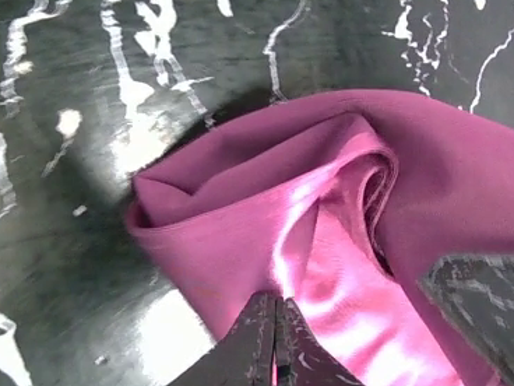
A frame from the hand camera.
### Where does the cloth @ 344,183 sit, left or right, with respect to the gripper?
right

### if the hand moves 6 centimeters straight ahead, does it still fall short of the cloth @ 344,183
no

